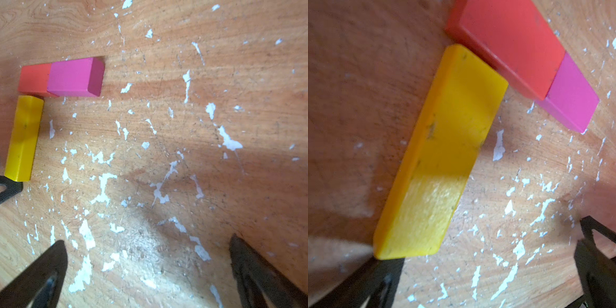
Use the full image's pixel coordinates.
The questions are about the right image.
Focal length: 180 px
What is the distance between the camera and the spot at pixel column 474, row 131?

0.082 m

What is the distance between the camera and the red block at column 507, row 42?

0.074 m

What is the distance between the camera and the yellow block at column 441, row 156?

0.080 m

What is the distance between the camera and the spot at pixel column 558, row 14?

0.097 m

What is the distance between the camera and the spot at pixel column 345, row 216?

0.084 m

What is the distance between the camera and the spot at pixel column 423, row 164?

0.078 m

